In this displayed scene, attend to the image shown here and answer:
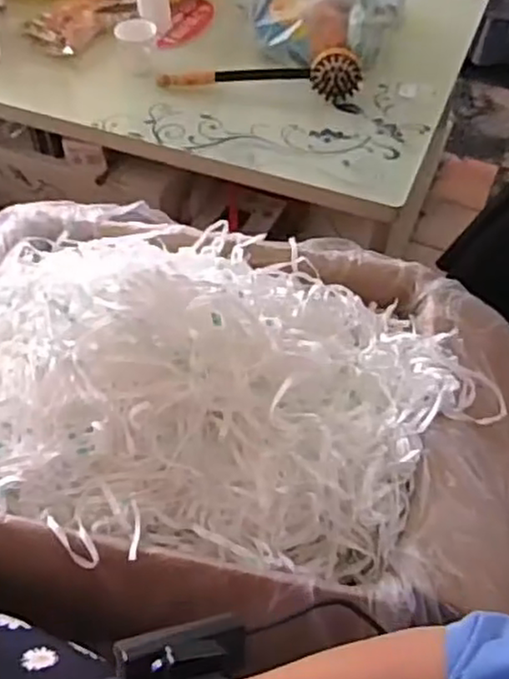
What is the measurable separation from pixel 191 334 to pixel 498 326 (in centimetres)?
37.2

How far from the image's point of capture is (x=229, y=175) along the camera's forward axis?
118.7 cm

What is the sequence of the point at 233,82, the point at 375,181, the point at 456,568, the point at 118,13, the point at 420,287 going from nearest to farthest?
the point at 456,568
the point at 420,287
the point at 375,181
the point at 233,82
the point at 118,13

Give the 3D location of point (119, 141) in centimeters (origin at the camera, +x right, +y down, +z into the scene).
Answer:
(-24.2, -35.3, 123.1)

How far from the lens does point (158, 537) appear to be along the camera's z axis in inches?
25.37

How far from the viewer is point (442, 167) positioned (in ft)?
5.671

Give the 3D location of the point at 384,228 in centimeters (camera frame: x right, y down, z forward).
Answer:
(22.0, -18.5, 114.0)

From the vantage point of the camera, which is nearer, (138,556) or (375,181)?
(138,556)

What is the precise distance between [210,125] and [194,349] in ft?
2.311

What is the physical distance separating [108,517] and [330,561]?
0.221 meters

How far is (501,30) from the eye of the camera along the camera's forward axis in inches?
74.22

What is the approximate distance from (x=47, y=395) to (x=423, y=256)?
101.3 centimetres

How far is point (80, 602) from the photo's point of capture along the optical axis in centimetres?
64.7

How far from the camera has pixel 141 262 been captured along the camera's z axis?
67.2cm

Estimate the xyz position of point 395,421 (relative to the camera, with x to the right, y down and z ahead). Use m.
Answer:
(0.141, 0.082, 0.654)

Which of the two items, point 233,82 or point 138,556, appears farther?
point 233,82

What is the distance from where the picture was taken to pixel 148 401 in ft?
2.057

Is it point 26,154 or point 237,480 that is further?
point 26,154

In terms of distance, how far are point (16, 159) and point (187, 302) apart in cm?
90.5

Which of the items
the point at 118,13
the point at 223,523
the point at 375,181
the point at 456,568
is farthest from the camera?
the point at 118,13

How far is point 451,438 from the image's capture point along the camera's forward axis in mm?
673

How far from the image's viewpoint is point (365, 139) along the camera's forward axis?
47.24 inches

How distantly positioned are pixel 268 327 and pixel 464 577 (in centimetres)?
29.3
